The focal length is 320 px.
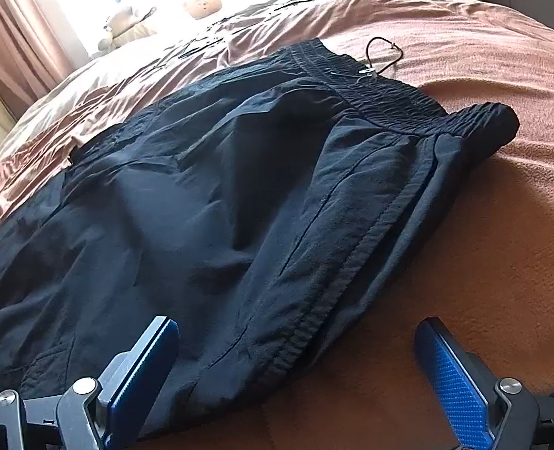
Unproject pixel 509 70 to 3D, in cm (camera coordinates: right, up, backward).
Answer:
(20.3, 14.0, -21.2)

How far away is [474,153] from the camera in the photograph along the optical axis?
0.13 metres

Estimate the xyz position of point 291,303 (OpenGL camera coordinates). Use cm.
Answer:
(0.5, -2.6, -10.5)

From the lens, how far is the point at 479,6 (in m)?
0.35

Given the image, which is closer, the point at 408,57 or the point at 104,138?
the point at 408,57

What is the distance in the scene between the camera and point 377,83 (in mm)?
229

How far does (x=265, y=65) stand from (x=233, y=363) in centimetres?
32.9

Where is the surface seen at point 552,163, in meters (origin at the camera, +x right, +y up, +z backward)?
(0.158, 0.038, -0.137)

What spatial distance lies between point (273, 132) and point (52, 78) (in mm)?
1628

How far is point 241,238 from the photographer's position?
6.78 inches

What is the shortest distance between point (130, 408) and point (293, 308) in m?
0.06

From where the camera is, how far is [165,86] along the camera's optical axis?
493 mm

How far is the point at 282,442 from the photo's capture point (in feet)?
0.34

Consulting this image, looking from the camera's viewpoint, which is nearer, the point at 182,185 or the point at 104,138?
the point at 182,185

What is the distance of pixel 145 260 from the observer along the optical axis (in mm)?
183

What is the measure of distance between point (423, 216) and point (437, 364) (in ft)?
0.17

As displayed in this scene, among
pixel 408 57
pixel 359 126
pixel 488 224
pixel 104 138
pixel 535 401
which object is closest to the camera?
pixel 535 401

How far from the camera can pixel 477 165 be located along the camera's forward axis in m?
0.14

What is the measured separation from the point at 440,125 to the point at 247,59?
386 millimetres

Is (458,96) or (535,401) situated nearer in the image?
(535,401)

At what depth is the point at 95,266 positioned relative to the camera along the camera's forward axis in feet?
0.67

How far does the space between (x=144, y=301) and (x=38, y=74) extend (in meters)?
1.70

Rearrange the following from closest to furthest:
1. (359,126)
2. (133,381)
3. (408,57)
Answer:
1. (133,381)
2. (359,126)
3. (408,57)
